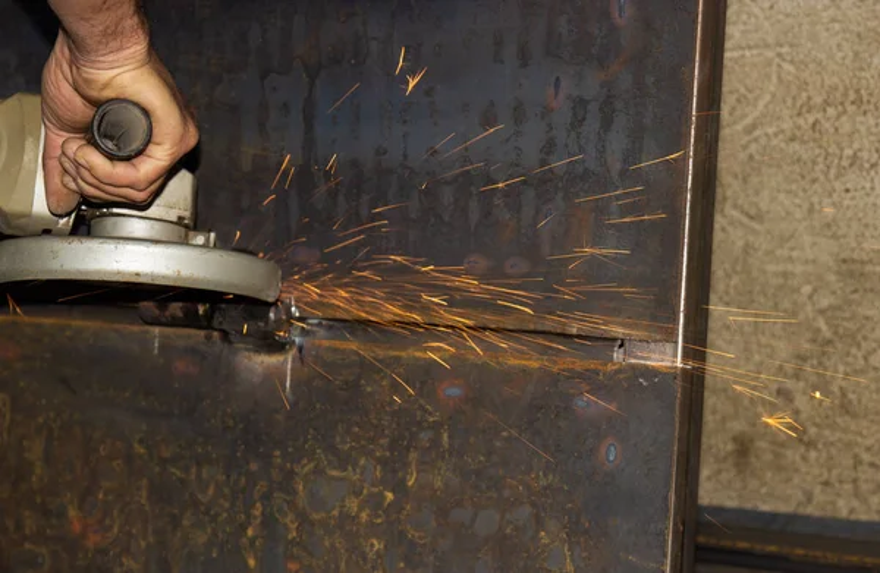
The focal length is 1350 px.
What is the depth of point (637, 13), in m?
0.877
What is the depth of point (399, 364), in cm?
91.7
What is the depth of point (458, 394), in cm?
90.3
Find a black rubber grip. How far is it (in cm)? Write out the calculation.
Pixel: (121, 129)
Endpoints: (88, 131), (151, 129)
Size in the image = sqrt((151 - 88)^2 + (131 - 129)^2) = 63 px
True size: about 3.8 cm
Depth = focal length * true size / size in the image = 1350 * 3.8 / 63 = 81.4 cm
